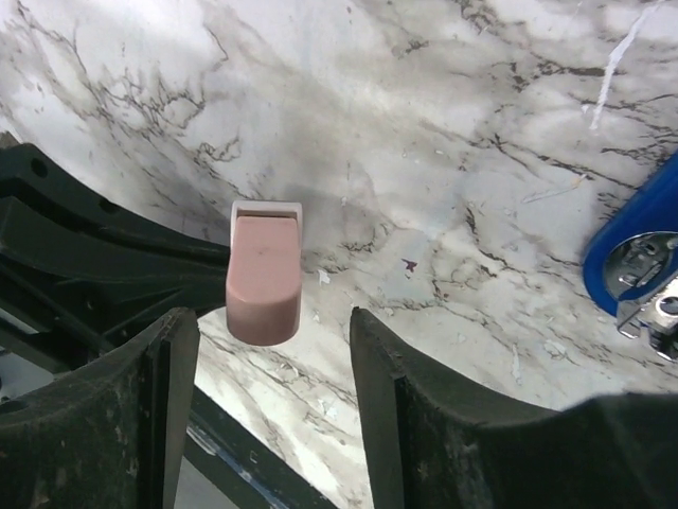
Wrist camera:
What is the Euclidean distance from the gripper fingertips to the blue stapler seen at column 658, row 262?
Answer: Approximately 11.4 cm.
